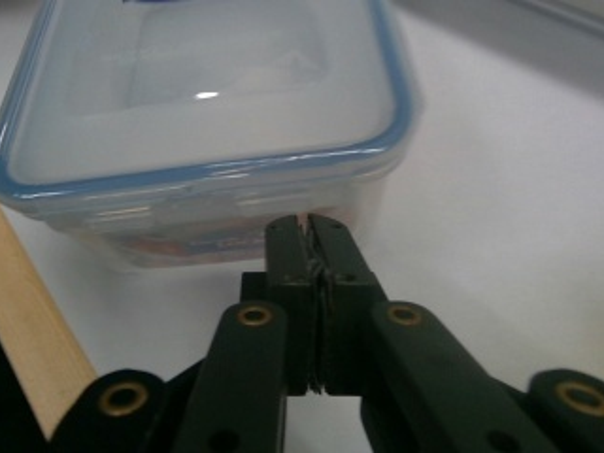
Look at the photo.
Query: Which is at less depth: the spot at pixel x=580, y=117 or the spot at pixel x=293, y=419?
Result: the spot at pixel x=293, y=419
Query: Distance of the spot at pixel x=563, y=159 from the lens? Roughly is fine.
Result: roughly 0.18 metres
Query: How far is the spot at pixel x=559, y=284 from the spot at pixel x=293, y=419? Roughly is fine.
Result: roughly 0.11 metres
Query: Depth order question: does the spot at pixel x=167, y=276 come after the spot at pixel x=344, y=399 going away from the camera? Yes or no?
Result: yes
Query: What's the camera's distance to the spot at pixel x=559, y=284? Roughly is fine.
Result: roughly 0.16 metres
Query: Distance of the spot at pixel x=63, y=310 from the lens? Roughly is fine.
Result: roughly 0.16 metres
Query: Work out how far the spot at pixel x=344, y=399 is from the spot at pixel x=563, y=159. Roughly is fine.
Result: roughly 0.13 metres
